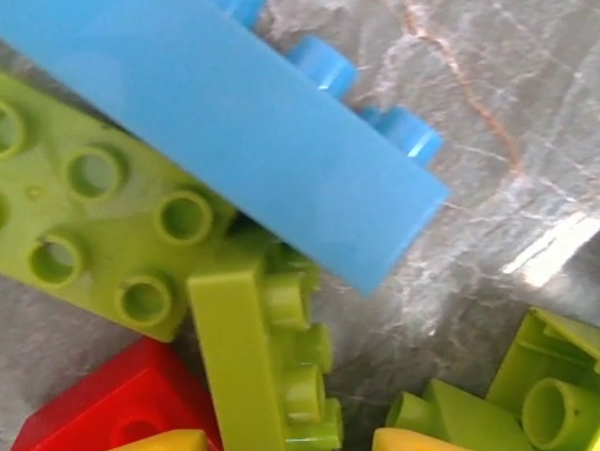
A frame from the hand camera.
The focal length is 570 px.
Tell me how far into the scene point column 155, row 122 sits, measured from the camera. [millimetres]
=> 71 millimetres.
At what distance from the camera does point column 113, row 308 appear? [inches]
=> 4 inches.
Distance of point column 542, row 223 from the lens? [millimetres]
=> 115 millimetres.
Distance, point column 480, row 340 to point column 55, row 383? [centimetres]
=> 9 centimetres.
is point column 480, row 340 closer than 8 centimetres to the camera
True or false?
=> False.
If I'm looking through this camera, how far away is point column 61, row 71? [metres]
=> 0.07 metres.
